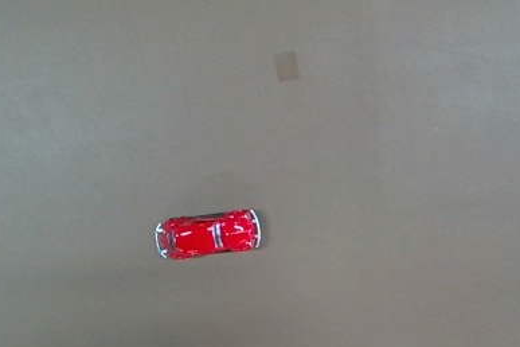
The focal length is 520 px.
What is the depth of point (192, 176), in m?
0.587
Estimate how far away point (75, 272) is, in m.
0.605
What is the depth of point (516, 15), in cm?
55.6
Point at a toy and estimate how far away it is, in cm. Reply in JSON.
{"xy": [208, 236], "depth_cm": 56.9}
